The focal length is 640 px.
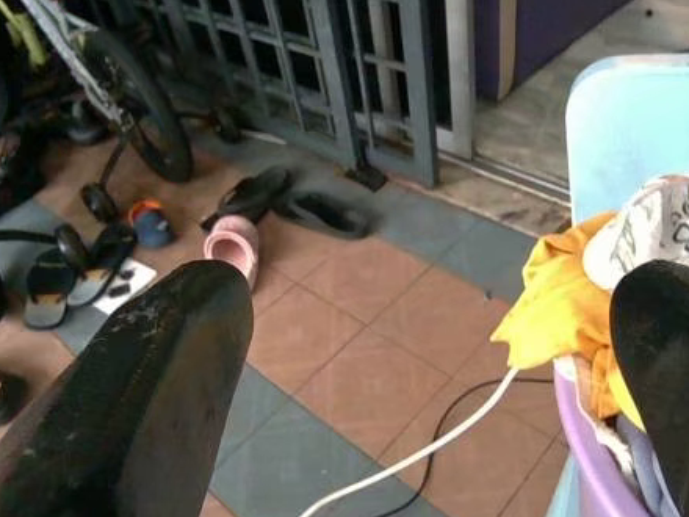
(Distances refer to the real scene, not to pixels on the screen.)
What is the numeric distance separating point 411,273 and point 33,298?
2.344ft

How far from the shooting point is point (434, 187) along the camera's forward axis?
4.209ft

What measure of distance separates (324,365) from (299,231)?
332 millimetres

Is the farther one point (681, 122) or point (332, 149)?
point (332, 149)

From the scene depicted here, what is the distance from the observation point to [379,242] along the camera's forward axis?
121.5cm

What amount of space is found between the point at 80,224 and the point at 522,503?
1068 millimetres

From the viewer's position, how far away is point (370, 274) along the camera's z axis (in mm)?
1159

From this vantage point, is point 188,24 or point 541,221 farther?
point 188,24

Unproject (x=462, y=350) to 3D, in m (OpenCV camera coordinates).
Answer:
(0.194, 0.150, 1.017)

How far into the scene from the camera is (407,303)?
3.606 feet

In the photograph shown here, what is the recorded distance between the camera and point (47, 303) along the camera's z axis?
1.22 m

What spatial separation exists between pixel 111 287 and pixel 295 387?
0.46 metres

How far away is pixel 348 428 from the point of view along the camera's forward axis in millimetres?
963

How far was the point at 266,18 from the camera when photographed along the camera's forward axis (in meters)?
1.33

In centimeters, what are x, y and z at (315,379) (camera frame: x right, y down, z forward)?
(-4.6, 19.8, 102.9)

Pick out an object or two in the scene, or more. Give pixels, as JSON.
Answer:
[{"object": "white cable", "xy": [353, 488]}]

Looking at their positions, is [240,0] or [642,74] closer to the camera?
[642,74]

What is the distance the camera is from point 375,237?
1.22 meters
